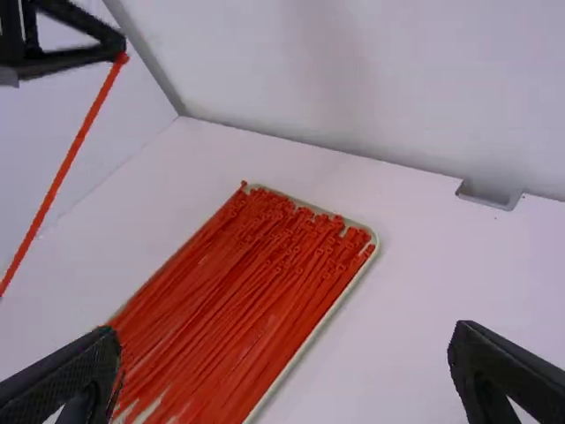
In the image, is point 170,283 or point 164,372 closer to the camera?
point 164,372

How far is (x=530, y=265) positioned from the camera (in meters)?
0.34

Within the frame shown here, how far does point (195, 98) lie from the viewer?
32.59 inches

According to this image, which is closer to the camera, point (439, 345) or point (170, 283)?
point (439, 345)

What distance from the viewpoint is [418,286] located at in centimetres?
36.3

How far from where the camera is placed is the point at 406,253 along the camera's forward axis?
15.48 inches

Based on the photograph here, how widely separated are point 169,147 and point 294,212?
0.44m

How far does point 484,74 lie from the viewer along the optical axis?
0.35 m

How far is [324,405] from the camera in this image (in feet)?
1.05

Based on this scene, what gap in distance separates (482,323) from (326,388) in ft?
0.52

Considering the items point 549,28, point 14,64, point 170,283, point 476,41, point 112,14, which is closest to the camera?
point 14,64

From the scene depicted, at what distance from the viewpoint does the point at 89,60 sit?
0.26 metres

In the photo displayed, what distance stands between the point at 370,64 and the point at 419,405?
15.00 inches

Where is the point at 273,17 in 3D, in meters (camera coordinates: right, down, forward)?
(-0.015, -0.283, 0.489)

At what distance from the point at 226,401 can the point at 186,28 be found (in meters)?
0.63

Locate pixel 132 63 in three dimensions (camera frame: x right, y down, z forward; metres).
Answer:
(-0.344, -0.349, 0.784)

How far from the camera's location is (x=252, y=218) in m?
0.51
